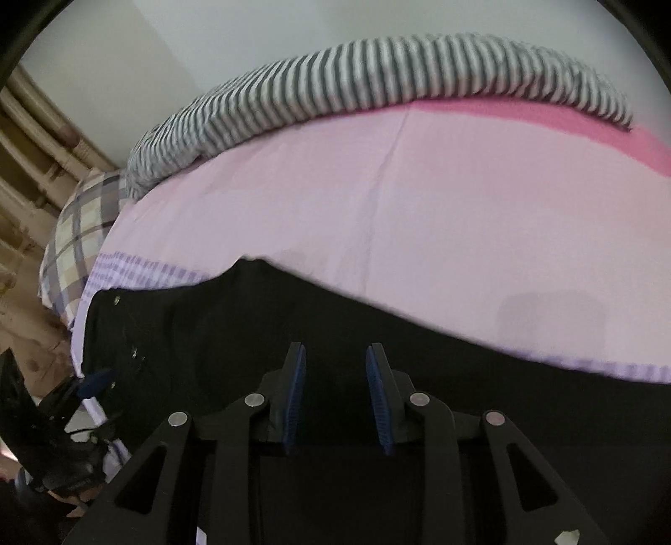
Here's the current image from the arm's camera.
Depth to pixel (462, 82), please. Give it in cm. -> ~20.3 centimetres
Depth to pixel (493, 270), please. Give it in cm. -> ~14.4 centimetres
Depth to pixel (273, 101), please. Give it in cm. -> ~26.8 centimetres
Depth to pixel (512, 260), please. Give it in cm. -> ~14.1 centimetres
Depth to pixel (295, 277), please. Give it in cm. -> ~18.4 centimetres
